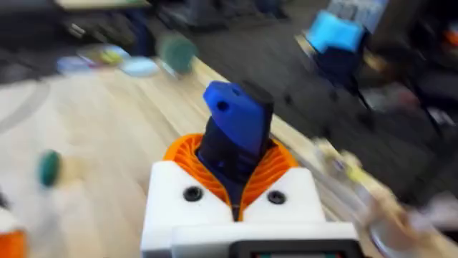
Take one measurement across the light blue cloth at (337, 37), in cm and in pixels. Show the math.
Actual size ≈ 36.7 cm
Opposite edges: (311, 27), (358, 45)
Apparent size = √((358 − 311)² + (45 − 27)²) = 50 px
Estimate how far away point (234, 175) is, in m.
0.163
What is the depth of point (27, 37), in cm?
179.2
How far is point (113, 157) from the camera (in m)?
0.571
